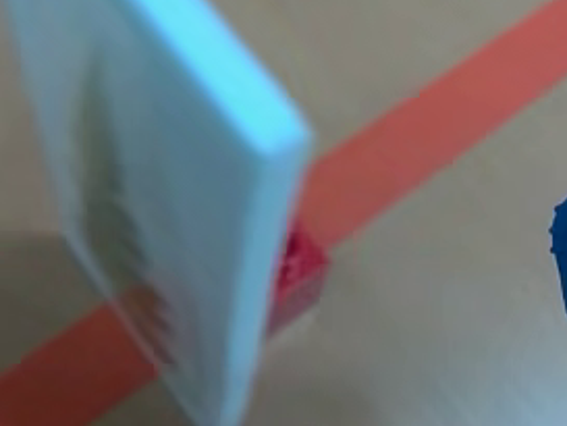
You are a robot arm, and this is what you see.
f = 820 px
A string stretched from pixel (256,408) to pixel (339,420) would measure 0.017m.
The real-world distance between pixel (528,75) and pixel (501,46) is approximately 0.011m.
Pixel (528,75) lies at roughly 0.210m from the camera.
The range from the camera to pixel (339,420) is 0.169m.
